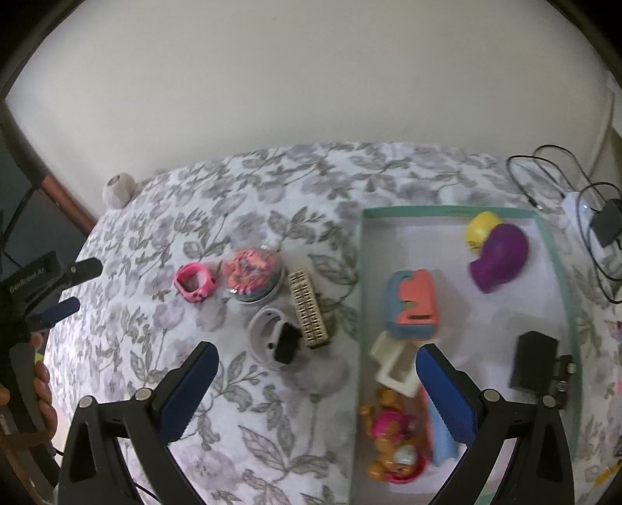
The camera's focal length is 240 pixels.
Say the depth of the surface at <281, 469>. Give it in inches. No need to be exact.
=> Close to 6 in.
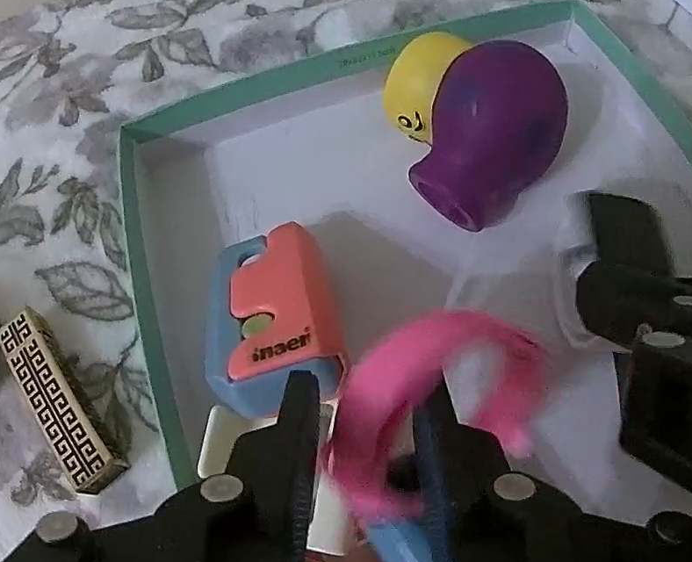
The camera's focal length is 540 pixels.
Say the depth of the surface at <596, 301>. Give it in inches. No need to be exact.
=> Close to 5 in.
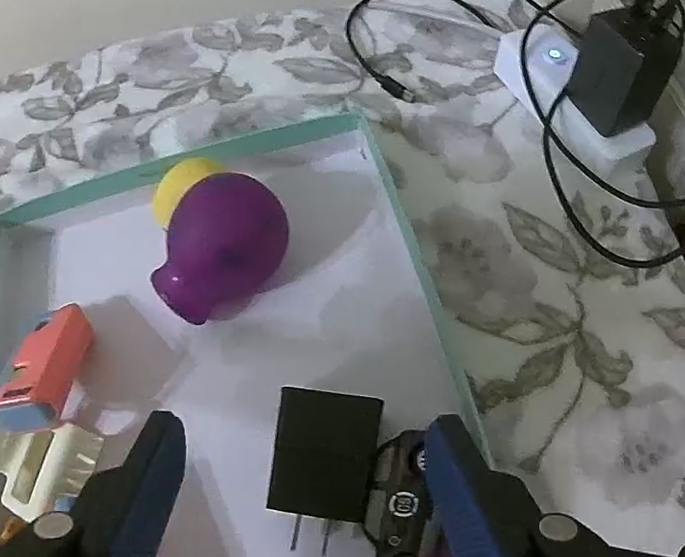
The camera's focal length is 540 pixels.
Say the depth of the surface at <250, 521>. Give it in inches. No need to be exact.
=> Close to 8 in.
